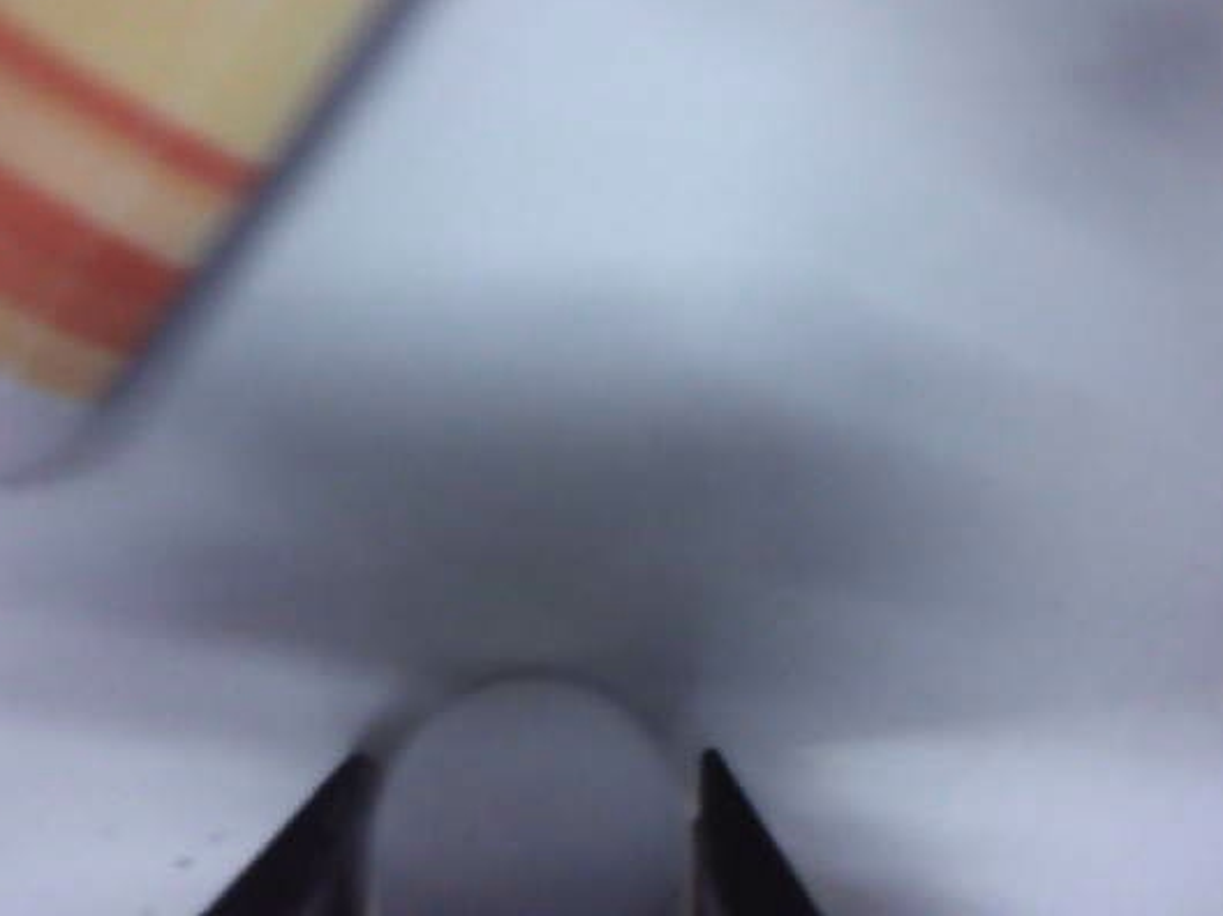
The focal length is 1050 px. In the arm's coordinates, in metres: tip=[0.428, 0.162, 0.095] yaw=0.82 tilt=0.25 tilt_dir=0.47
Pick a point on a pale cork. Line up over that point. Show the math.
Pale cork: at (528, 787)
Where the gripper would land: (543, 766)
Error right in the picture ≈ -0.001 m
Error up in the picture ≈ 0.006 m (measured parallel to the ground, though from here the point appears below the landing spot)
Picture right, in the arm's axes = (cos(yaw), sin(yaw)) = (cos(0.82), sin(0.82)) = (0.682, 0.731)
Picture up, in the arm's axes = (-sin(yaw), cos(yaw)) = (-0.731, 0.682)
Move = error right × picture right + error up × picture up = -0.001 × (0.682, 0.731) + 0.006 × (-0.731, 0.682) = (-0.005, 0.003) m
Goal = tip + move = (0.428, 0.162) + (-0.005, 0.003) = (0.423, 0.165) m
Length of the move = √((-0.005)² + 0.003²) = 0.006 m
Lined up before moving (within 0.02 m)? 0.006 < 0.02, so yes
